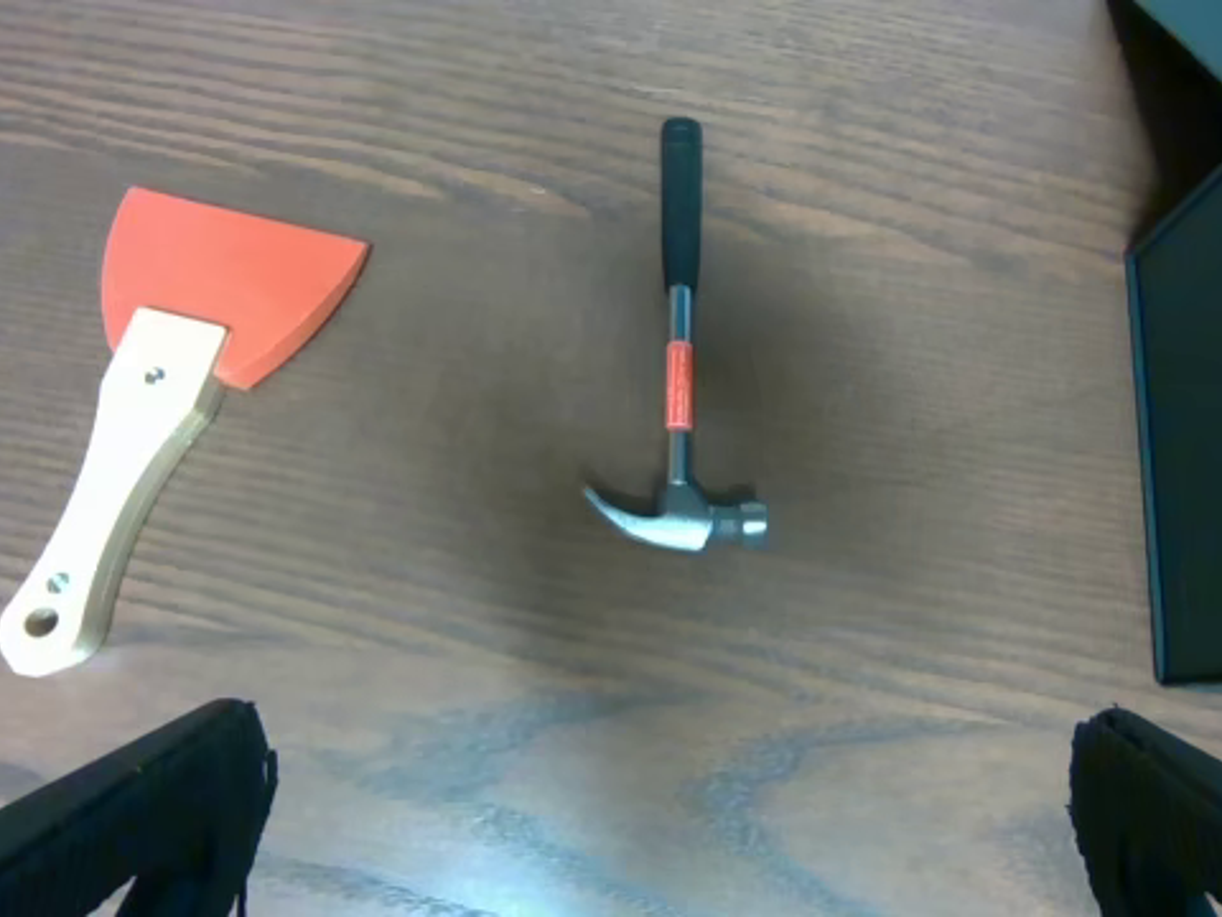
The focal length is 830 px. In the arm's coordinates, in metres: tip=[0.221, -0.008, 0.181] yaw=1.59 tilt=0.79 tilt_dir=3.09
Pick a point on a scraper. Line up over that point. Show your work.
Scraper: at (161, 383)
Where the gripper would land: (629, 745)
Offset right in the image ≈ -0.170 m
Offset up in the image ≈ 0.119 m
Image right, in the arm's axes = (cos(yaw), sin(yaw)) = (cos(1.59), sin(1.59)) = (-0.019, 1.000)
Image up, in the arm's axes = (-sin(yaw), cos(yaw)) = (-1.000, -0.019)
Move = offset right × image right + offset up × image up = -0.170 × (-0.019, 1.000) + 0.119 × (-1.000, -0.019) = (-0.116, -0.172) m
Goal = tip + move = (0.221, -0.008) + (-0.116, -0.172) = (0.105, -0.180) m
Length of the move = √((-0.116)² + (-0.172)²) = 0.207 m
Lined up before moving (within 0.02 m)? 0.207 ≥ 0.02, so no
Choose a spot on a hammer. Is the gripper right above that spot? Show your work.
Hammer: at (678, 357)
Where the gripper would land: (629, 745)
Offset right in the image ≈ 0.014 m
Offset up in the image ≈ 0.138 m
Image right, in the arm's axes = (cos(yaw), sin(yaw)) = (cos(1.59), sin(1.59)) = (-0.019, 1.000)
Image up, in the arm's axes = (-sin(yaw), cos(yaw)) = (-1.000, -0.019)
Move = offset right × image right + offset up × image up = 0.014 × (-0.019, 1.000) + 0.138 × (-1.000, -0.019) = (-0.138, 0.011) m
Goal = tip + move = (0.221, -0.008) + (-0.138, 0.011) = (0.083, 0.003) m
Length of the move = √((-0.138)² + 0.011²) = 0.138 m
Lined up (within 0.02 m)? 0.138 ≥ 0.02, so no
